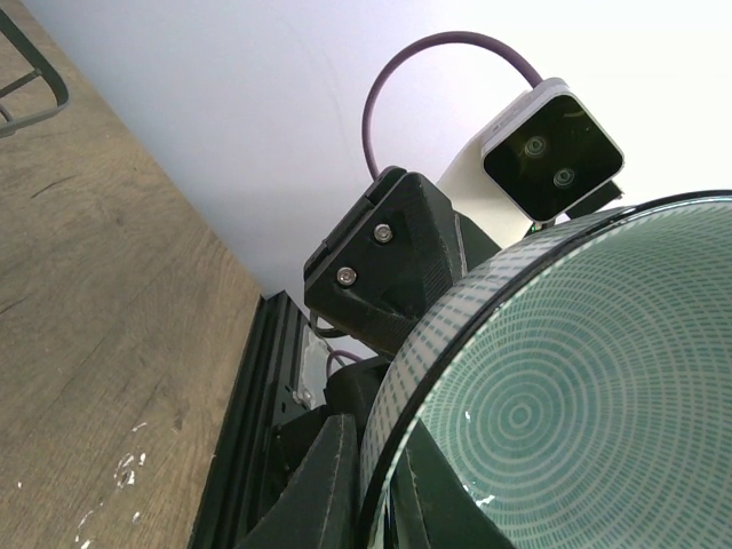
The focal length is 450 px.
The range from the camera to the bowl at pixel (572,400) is 13cm.
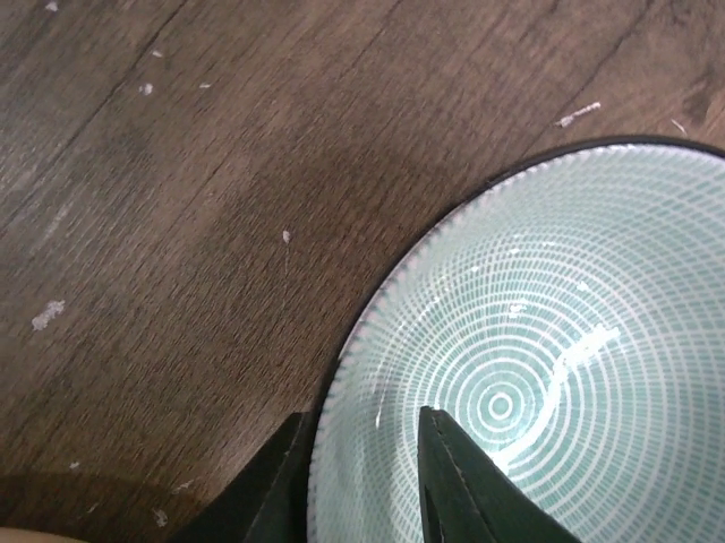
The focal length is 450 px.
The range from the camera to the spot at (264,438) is 12cm.
